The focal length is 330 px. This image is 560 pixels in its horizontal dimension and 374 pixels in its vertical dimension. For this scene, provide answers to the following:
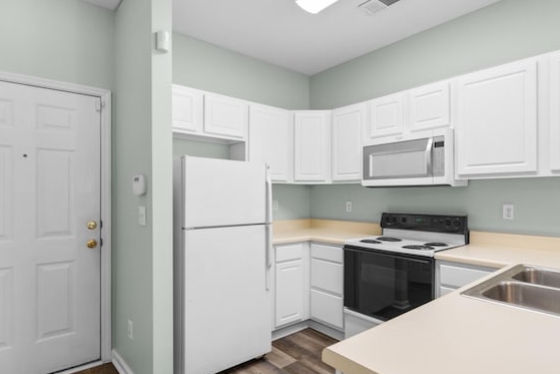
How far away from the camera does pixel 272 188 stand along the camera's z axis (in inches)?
146

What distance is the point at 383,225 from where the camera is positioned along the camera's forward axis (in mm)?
3186

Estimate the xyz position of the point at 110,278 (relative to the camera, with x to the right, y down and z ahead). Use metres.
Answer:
(-1.31, 0.71, 2.59)

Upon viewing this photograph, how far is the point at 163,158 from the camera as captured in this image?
6.67 ft

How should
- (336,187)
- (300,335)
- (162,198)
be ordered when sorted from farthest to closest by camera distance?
(336,187), (300,335), (162,198)

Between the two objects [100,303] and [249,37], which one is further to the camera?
[249,37]

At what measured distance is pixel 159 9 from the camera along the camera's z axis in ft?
6.62

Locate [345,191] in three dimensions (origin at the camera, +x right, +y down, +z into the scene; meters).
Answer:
(0.73, 0.05, 3.70)

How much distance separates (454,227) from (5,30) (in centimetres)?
355

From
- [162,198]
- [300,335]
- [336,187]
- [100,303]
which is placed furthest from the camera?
[336,187]

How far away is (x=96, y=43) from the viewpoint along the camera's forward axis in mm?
2595

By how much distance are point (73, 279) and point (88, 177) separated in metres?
0.76

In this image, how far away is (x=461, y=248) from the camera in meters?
2.46

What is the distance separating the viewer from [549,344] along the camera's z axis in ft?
2.78

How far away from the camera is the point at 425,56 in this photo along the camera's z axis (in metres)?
3.01

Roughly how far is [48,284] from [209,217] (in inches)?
49.4

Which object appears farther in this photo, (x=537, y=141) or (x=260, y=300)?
(x=260, y=300)

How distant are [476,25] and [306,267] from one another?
8.22 ft

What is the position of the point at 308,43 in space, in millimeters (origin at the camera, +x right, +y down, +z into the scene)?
(278, -1413, 3293)

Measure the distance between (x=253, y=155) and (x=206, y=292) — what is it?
145cm

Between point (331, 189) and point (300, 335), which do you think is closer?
point (300, 335)

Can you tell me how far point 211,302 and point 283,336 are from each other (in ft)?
3.43

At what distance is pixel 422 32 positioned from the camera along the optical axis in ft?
9.97
